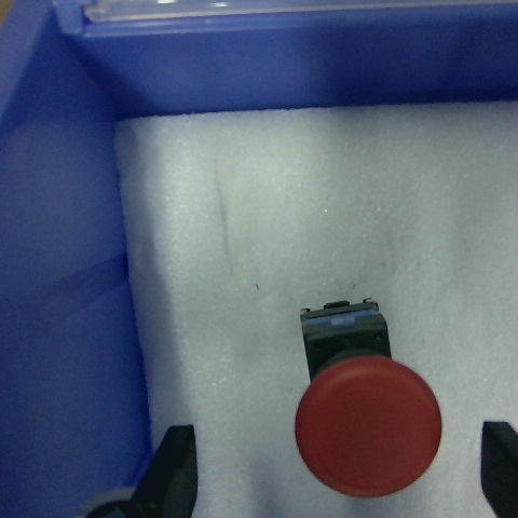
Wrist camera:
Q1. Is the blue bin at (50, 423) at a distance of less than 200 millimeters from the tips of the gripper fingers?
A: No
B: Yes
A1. B: Yes

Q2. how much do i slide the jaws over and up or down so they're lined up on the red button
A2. 6 millimeters to the right; 20 millimeters up.

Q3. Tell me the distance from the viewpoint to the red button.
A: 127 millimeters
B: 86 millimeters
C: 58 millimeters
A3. A: 127 millimeters

